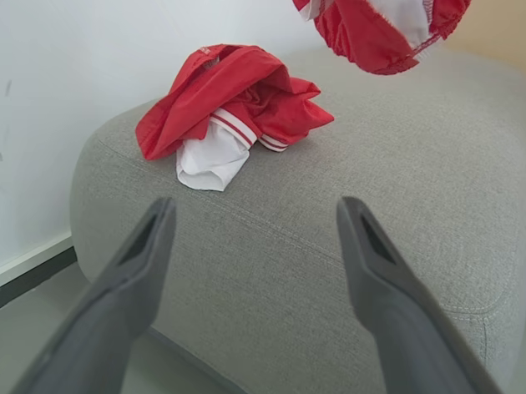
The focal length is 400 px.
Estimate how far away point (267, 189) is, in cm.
42.9
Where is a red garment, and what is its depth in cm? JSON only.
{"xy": [235, 79], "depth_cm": 41.1}
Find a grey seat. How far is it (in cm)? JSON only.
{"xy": [424, 150], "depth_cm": 51.3}
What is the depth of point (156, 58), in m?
0.722
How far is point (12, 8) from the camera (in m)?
0.489
